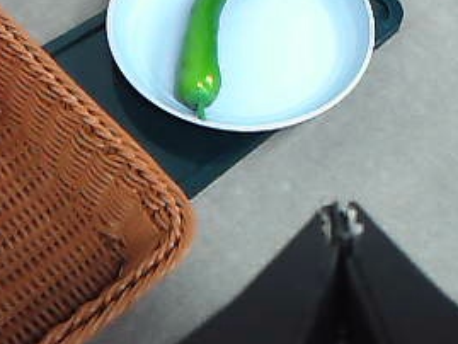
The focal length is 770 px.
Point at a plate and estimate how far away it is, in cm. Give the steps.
Position in the image: (297, 28)
Opposite edges: (108, 28), (373, 28)
Apparent size = 373 − 108 = 265 px
True size ≈ 20.2 cm
Distance from the camera = focal length × true size / apparent size = 770 × 20.2 / 265 = 58.7 cm
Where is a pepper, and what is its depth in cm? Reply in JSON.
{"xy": [198, 70], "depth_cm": 55.2}
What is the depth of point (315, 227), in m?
0.119
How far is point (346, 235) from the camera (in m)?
0.115
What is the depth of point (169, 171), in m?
0.531
